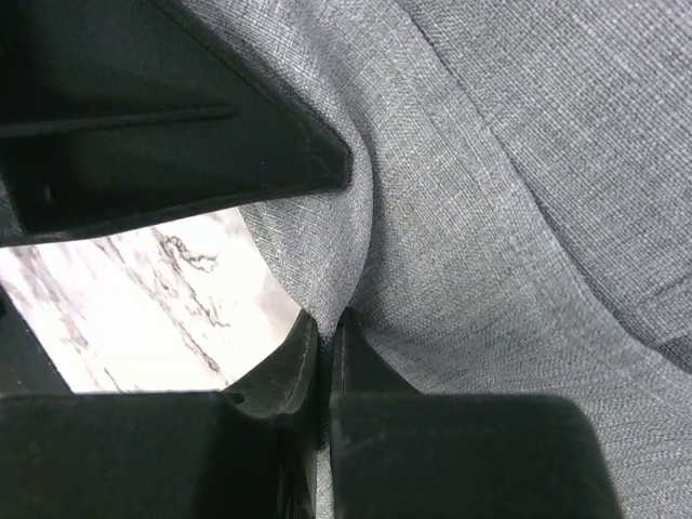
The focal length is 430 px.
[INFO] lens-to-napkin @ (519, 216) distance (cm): 10
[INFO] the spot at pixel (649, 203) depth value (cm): 9
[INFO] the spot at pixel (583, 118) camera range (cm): 9
